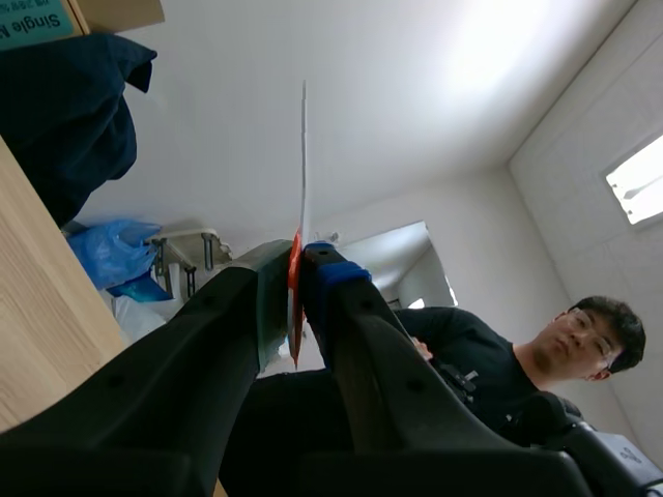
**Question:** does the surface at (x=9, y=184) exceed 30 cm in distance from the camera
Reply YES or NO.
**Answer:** YES.

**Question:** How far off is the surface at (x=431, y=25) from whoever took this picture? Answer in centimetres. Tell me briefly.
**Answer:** The z-distance from the camera to the surface at (x=431, y=25) is 128 cm.

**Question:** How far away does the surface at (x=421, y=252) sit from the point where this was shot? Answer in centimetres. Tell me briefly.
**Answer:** The depth of the surface at (x=421, y=252) is 287 cm.

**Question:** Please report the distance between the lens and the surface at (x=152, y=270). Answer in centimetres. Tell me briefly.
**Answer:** Relative to the camera, the surface at (x=152, y=270) sits at a depth of 205 cm.

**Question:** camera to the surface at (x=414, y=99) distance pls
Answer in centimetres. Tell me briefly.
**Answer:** Relative to the camera, the surface at (x=414, y=99) sits at a depth of 162 cm.

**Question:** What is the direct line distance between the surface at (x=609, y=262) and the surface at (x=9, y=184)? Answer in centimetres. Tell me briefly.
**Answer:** From the surface at (x=609, y=262) to the surface at (x=9, y=184) it is 222 cm.

